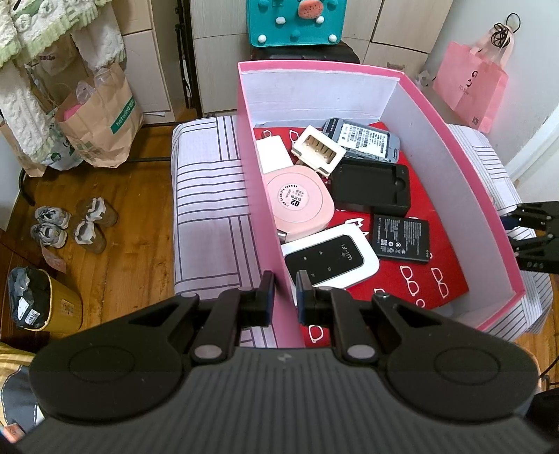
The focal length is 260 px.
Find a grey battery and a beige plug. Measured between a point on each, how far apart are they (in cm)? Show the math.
Grey battery: at (367, 139), depth ≈ 30.2 cm
Beige plug: at (320, 148), depth ≈ 27.8 cm
Offset in the image plane ≈ 6.8 cm
Depth offset = 30.2 - 27.8 = 2.4 cm
Distance = √(offset in the image plane² + depth offset²) = √(6.8² + 2.4²) = 7.2 cm
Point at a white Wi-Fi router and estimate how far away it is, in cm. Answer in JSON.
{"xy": [330, 260], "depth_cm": 23.1}
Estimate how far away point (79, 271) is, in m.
0.82
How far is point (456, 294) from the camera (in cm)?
21.5
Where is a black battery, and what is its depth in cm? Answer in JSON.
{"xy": [400, 238], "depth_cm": 24.6}
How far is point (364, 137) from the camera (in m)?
0.30
